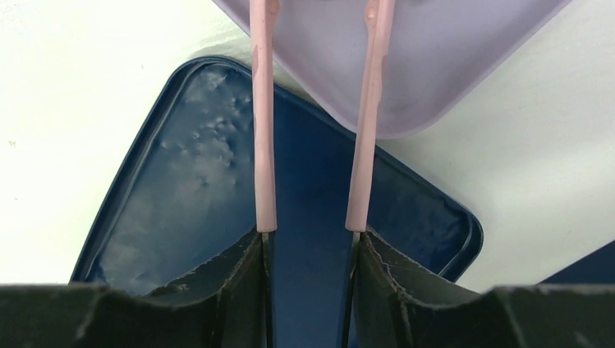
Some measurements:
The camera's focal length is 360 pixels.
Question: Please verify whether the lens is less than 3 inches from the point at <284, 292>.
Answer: no

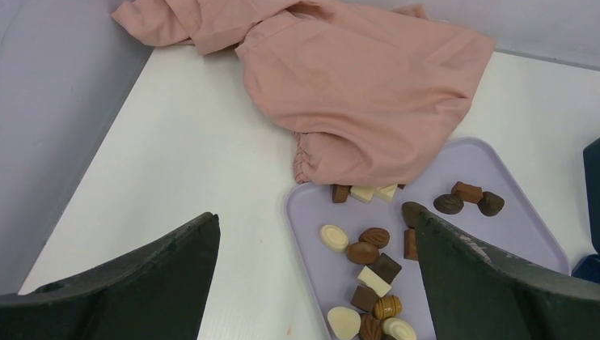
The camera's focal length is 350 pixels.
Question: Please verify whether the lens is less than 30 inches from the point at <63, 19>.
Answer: yes

